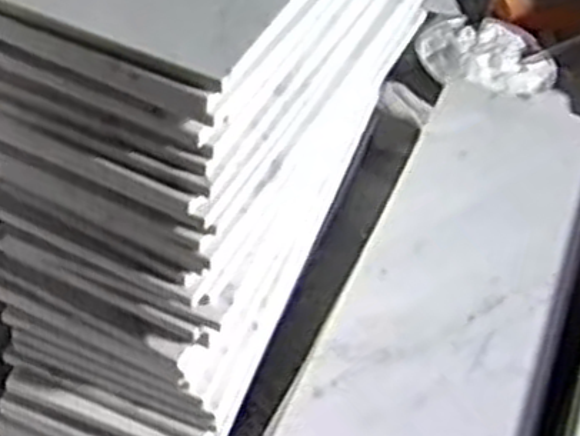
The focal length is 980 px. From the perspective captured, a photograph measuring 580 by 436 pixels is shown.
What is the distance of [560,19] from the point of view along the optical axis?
3.676ft

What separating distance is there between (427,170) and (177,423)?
323mm

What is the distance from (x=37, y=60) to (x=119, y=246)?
12.2 centimetres

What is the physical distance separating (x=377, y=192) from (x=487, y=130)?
0.492ft

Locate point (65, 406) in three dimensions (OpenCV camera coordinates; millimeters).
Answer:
(-154, 128, 680)

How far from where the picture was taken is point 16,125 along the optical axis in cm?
57.4

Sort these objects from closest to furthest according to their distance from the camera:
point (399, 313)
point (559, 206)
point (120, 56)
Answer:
1. point (120, 56)
2. point (399, 313)
3. point (559, 206)

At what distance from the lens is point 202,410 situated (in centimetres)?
64.6

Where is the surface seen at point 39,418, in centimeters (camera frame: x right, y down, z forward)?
(-17.7, 14.0, 69.9)

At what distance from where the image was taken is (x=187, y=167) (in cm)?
54.1

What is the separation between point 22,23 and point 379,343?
0.346m

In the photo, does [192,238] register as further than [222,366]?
No

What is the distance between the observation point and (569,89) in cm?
109.4

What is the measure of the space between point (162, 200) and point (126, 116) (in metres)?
0.053

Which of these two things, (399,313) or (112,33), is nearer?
(112,33)

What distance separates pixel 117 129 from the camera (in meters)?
0.546

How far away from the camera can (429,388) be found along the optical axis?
0.714m

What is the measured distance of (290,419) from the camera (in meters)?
0.684

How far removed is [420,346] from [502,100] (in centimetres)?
29.2

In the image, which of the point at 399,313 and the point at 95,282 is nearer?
the point at 95,282

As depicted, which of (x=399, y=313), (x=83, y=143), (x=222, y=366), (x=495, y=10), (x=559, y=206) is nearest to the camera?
(x=83, y=143)

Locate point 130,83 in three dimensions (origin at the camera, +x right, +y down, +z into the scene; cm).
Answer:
(-8.5, -7.2, 51.8)

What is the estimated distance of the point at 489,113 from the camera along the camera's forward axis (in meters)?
0.908
